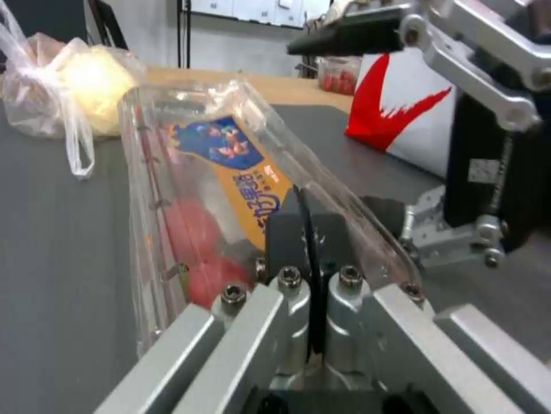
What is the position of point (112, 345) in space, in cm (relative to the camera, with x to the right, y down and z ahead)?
(-6.7, 4.2, 11.3)

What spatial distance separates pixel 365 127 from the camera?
361 mm

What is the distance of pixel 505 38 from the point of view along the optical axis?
0.092 meters

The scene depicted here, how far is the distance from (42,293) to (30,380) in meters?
0.037

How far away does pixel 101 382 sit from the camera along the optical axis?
0.335ft

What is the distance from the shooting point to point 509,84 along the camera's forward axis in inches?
4.02

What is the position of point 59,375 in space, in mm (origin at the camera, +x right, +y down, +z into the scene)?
(-79, 47, 102)

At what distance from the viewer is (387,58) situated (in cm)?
31.2

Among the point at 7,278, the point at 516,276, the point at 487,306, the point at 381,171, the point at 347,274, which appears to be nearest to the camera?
the point at 347,274

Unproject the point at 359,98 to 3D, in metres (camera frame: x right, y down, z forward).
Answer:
(0.110, -0.106, 0.362)

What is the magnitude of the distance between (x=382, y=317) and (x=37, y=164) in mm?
245

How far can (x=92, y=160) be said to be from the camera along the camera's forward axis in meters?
0.202

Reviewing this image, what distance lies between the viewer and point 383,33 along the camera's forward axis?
4.50 inches

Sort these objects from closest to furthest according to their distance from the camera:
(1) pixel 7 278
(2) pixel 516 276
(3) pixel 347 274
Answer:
(3) pixel 347 274
(1) pixel 7 278
(2) pixel 516 276

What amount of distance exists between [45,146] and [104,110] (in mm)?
50

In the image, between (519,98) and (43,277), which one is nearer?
(519,98)

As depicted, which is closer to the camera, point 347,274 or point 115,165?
point 347,274

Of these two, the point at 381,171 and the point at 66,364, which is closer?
the point at 66,364

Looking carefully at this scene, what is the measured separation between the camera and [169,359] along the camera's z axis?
0.070 m

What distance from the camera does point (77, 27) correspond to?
0.389m

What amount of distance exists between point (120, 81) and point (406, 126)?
0.295 m

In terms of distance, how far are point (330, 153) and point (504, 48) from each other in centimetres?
23.4
